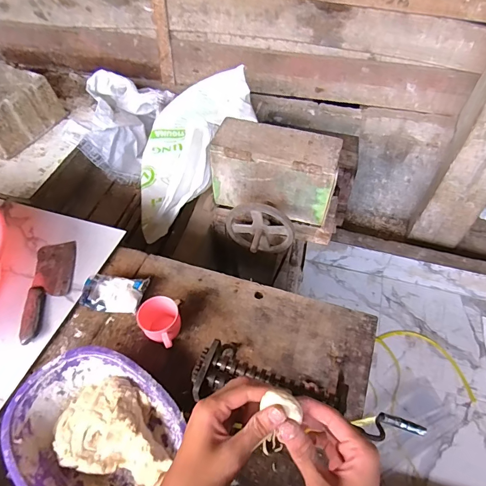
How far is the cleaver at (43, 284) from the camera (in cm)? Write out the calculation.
Opposite edges: (53, 244), (28, 343)
Actual size ≈ 21.5 cm
Apparent size = √((53 − 28)² + (343 − 244)²) = 102 px
Focal length ≈ 360 px
Depth = focal length × actual size ÷ apparent size = 360 × 21.5 ÷ 102 = 75.9 cm
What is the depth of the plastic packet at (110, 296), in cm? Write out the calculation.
Opposite edges: (82, 291), (143, 296)
Actual size ≈ 12.8 cm
Apparent size = √((143 − 82)² + (296 − 291)²) = 61 px
Depth = focal length × actual size ÷ apparent size = 360 × 12.8 ÷ 61 = 75.5 cm
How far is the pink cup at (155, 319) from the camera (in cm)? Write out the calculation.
Opposite edges: (166, 296), (166, 348)
Actual size ≈ 10.1 cm
Apparent size = 348 − 296 = 52 px
Depth = focal length × actual size ÷ apparent size = 360 × 10.1 ÷ 52 = 69.9 cm
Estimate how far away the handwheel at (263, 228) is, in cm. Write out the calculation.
Opposite edges: (225, 227), (294, 227)
Actual size ≈ 19.8 cm
Apparent size = 294 − 225 = 69 px
Depth = focal length × actual size ÷ apparent size = 360 × 19.8 ÷ 69 = 103.3 cm
